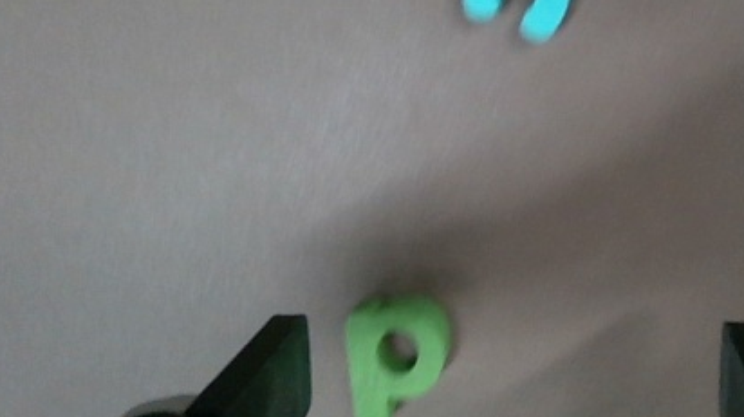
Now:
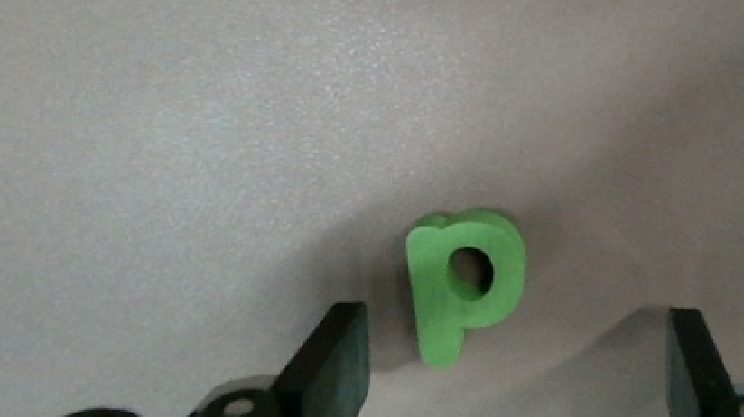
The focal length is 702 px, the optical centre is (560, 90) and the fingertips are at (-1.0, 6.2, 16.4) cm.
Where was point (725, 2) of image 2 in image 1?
[619, 121]
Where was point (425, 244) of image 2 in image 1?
[360, 327]
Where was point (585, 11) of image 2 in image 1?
[500, 128]
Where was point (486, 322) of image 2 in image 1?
[411, 394]
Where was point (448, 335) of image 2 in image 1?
[378, 405]
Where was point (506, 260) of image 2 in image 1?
[430, 342]
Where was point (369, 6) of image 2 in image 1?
[319, 122]
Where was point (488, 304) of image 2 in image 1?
[413, 379]
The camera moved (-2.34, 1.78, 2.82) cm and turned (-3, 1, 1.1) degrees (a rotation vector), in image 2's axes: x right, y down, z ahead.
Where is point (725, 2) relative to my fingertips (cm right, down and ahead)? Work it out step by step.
In image 1: (619, 121)
Lens distortion: small
Without the rotation = (619, 121) rotated by (3, -1, -1.1) degrees = (607, 83)
Disparity in x = 607 - 725 = -118 px
Pixels from centre = 607 - 560 = 47 px
Depth = (focal length * move right - pixels from centre * move ahead) / disparity = (702 * (-2.34) - 47 * 2.82) / (-118) = (-1642.68 - 132.54) / (-118) = -1775.22 / (-118) = 15.0 cm
Right of the camera = (x - centre x) * depth / focal length = (725 - 560) * 15.0 / 702 = 3.5 cm
Down from the camera = (y - centre y) * depth / focal length = (2 - 90) * 15.0 / 702 = -1.9 cm
From the fingertips = (right, down, depth) - fingertips = (3.5, -1.9, 15.0) - (-1.0, 6.2, 16.4) = (4.5, -8.1, -1.4) cm
Would the fingertips close on that exact spot? no
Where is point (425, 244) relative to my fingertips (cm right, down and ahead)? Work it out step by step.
In image 1: (360, 327)
Lens distortion: small
Without the rotation = (360, 327) rotated by (3, -1, -1.1) degrees = (354, 292)
Disparity in x = 354 - 425 = -71 px
Pixels from centre = 354 - 560 = -206 px
Depth = (focal length * move right - pixels from centre * move ahead) / disparity = (702 * (-2.34) - (-206) * 2.82) / (-71) = (-1642.68 - (-580.92)) / (-71) = -1061.76 / (-71) = 15.0 cm
Right of the camera = (x - centre x) * depth / focal length = (425 - 560) * 15.0 / 702 = -2.9 cm
Down from the camera = (y - centre y) * depth / focal length = (244 - 90) * 15.0 / 702 = 3.3 cm
From the fingertips = (right, down, depth) - fingertips = (-2.9, 3.3, 15.0) - (-1.0, 6.2, 16.4) = (-1.9, -2.9, -1.4) cm
Would the fingertips close on that exact spot? no
